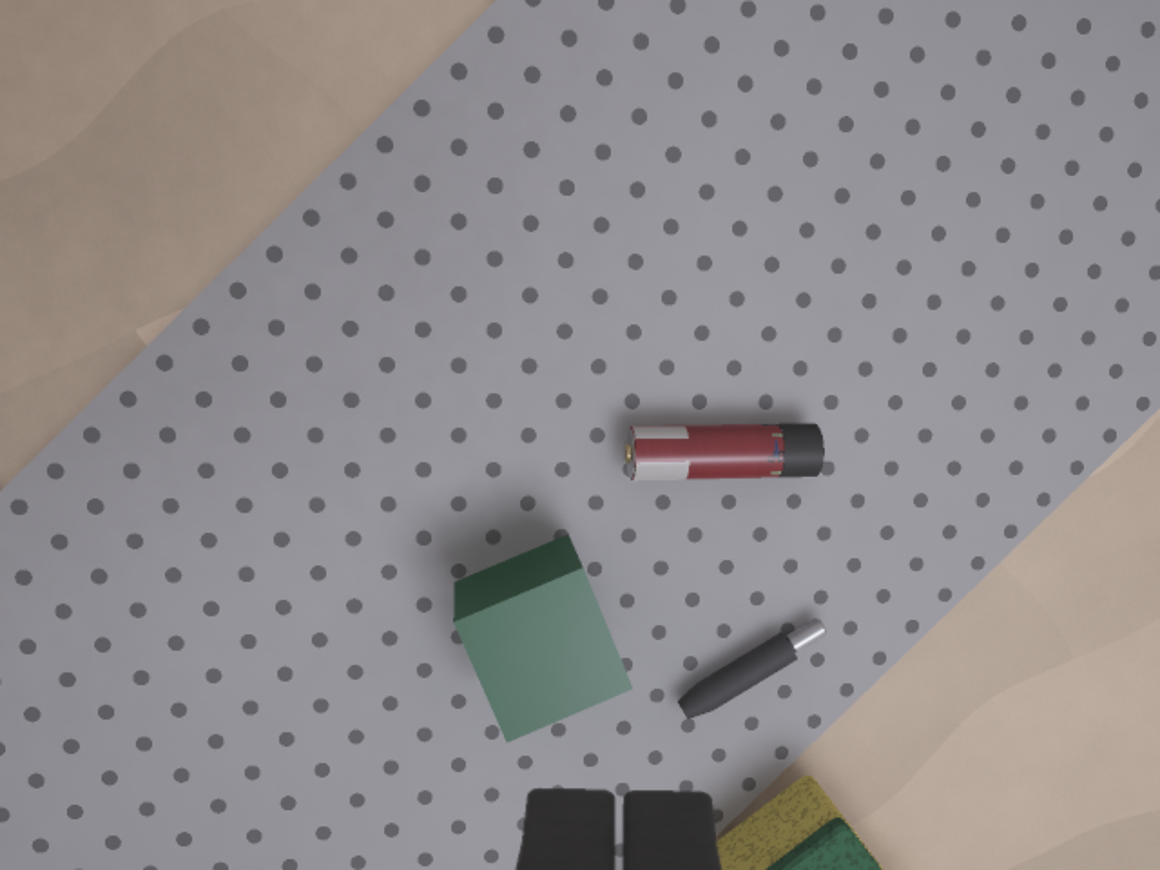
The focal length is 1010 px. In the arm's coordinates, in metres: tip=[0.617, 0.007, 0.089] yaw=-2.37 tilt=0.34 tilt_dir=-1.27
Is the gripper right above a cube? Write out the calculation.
Cube: at (537, 638)
Spot straight below the gripper: (528, 527)
Error right in the picture ≈ 0.000 m
Error up in the picture ≈ -0.019 m
Picture right, in the arm's axes = (cos(yaw), sin(yaw)) = (cos(-2.37), sin(-2.37)) = (-0.717, -0.697)
Picture up, in the arm's axes = (-sin(yaw), cos(yaw)) = (0.697, -0.717)
Move = error right × picture right + error up × picture up = 0.000 × (-0.717, -0.697) + (-0.019) × (0.697, -0.717) = (-0.013, 0.014) m
New position = tip + move = (0.617, 0.007) + (-0.013, 0.014) = (0.604, 0.021) m
Distance to move = √((-0.013)² + 0.014²) = 0.019 m
Lined up (within 0.02 m)? 0.019 < 0.02, so yes
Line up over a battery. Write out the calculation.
Battery: at (724, 452)
Spot straight below the gripper: (528, 527)
Error right in the picture ≈ 0.049 m
Error up in the picture ≈ 0.022 m
Picture right, in the arm's axes = (cos(yaw), sin(yaw)) = (cos(-2.37), sin(-2.37)) = (-0.717, -0.697)
Picture up, in the arm's axes = (-sin(yaw), cos(yaw)) = (0.697, -0.717)
Move = error right × picture right + error up × picture up = 0.049 × (-0.717, -0.697) + 0.022 × (0.697, -0.717) = (-0.020, -0.050) m
New position = tip + move = (0.617, 0.007) + (-0.020, -0.050) = (0.597, -0.043) m
Distance to move = √((-0.020)² + (-0.050)²) = 0.054 m
Already lined up (within 0.02 m)? 0.054 ≥ 0.02, so no
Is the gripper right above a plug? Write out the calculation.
Plug: at (749, 669)
Spot straight below the gripper: (528, 527)
Error right in the picture ≈ 0.059 m
Error up in the picture ≈ -0.039 m
Picture right, in the arm's axes = (cos(yaw), sin(yaw)) = (cos(-2.37), sin(-2.37)) = (-0.717, -0.697)
Picture up, in the arm's axes = (-sin(yaw), cos(yaw)) = (0.697, -0.717)
Move = error right × picture right + error up × picture up = 0.059 × (-0.717, -0.697) + (-0.039) × (0.697, -0.717) = (-0.069, -0.013) m
New position = tip + move = (0.617, 0.007) + (-0.069, -0.013) = (0.548, -0.006) m
Distance to move = √((-0.069)² + (-0.013)²) = 0.070 m
Lined up (within 0.02 m)? 0.070 ≥ 0.02, so no
